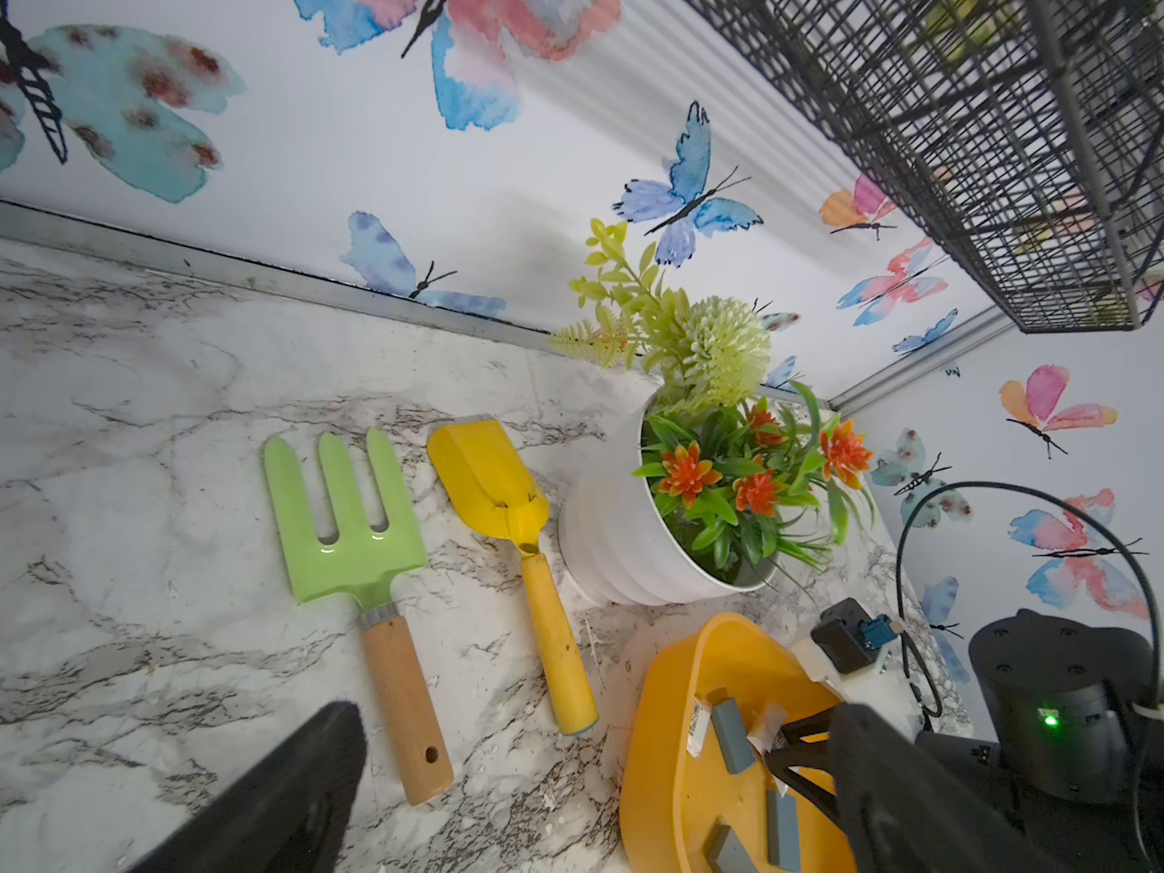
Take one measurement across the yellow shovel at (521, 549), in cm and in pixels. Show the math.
Physical span ≈ 18.9 cm
Edge pixels: (461, 423), (594, 701)
Span in pixels = √((594 − 461)² + (701 − 423)²) = 308 px
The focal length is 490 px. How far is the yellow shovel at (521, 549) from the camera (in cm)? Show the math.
Distance = focal length × physical span ÷ span in pixels = 490 × 18.9 ÷ 308 = 30.1 cm
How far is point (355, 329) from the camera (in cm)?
33.4
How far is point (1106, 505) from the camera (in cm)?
61.5
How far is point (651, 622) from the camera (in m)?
0.387
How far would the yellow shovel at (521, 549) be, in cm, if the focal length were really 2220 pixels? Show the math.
Distance = focal length × physical span ÷ span in pixels = 2220 × 18.9 ÷ 308 = 136.2 cm
